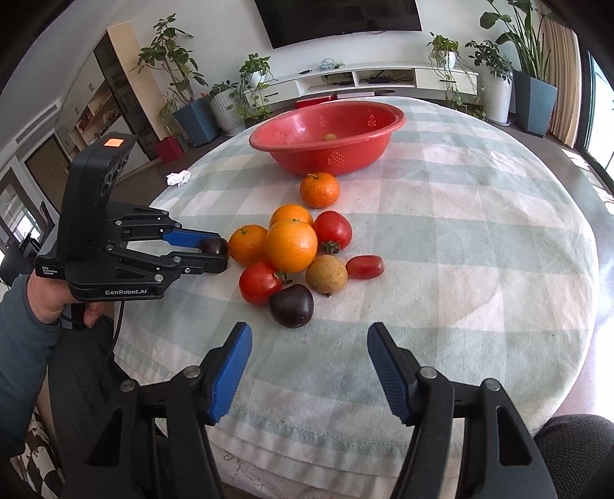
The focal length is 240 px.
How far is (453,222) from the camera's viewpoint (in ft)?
0.576

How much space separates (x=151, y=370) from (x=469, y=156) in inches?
16.90

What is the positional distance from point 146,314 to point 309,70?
2.786 meters

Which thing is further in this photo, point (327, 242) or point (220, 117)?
point (220, 117)

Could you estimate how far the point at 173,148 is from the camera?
2.370m

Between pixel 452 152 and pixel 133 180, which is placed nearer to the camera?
pixel 452 152

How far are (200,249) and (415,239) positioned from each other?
0.191 m

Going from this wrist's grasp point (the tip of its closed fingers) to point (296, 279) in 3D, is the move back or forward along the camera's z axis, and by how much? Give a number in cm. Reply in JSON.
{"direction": "forward", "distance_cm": 4.8}

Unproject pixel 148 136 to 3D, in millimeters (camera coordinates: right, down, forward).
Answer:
(-2317, -1893, 2451)

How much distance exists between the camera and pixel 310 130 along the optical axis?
0.323 m

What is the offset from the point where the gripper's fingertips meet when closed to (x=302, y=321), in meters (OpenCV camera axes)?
(-0.004, -0.001, 0.018)

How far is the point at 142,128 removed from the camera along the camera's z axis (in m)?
2.337

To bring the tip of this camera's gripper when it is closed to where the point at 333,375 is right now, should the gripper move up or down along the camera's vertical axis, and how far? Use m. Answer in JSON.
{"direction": "down", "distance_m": 0.028}

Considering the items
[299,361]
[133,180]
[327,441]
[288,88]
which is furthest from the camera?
[133,180]

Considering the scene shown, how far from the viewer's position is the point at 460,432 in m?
0.084

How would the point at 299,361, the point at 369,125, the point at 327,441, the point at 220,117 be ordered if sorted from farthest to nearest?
the point at 220,117
the point at 369,125
the point at 299,361
the point at 327,441

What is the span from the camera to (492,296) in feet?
0.418

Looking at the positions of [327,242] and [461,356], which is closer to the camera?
[461,356]

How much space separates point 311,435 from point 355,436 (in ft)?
0.083

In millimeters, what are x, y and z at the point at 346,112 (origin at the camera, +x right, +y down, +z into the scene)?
(59, -237, 302)

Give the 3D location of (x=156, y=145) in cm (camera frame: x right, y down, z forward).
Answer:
(-198.7, -158.9, 232.2)

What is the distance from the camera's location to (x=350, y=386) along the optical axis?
0.121 metres

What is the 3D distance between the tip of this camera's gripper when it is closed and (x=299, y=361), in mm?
26

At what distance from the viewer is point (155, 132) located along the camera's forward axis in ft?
7.618

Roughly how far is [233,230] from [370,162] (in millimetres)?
169

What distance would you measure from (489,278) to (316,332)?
0.133 meters

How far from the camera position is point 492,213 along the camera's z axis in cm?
16.9
